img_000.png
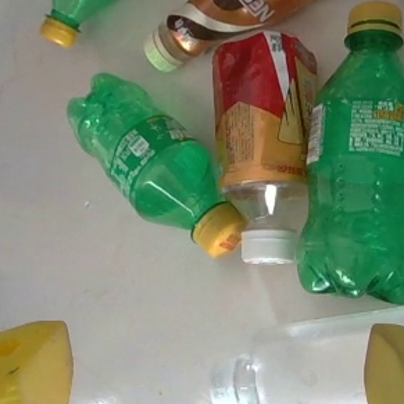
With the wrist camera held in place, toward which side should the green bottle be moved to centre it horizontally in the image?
left

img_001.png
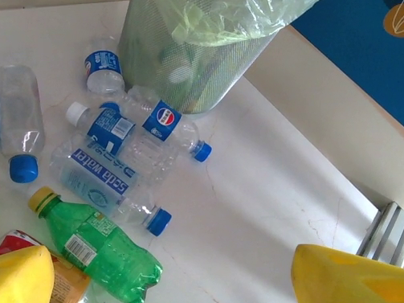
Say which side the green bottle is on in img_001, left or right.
left

